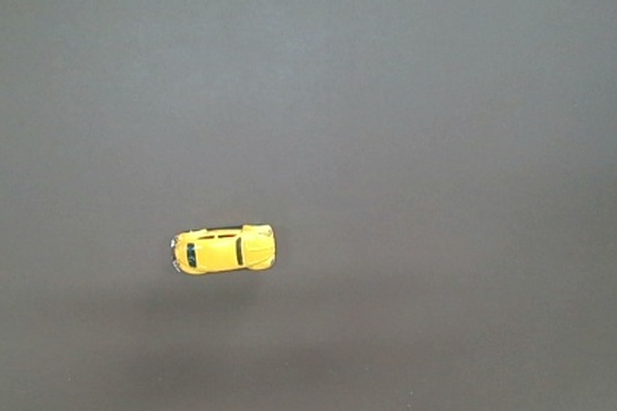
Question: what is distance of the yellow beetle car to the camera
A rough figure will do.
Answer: 58cm

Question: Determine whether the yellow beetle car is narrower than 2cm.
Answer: no

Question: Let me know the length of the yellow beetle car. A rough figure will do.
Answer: 11cm

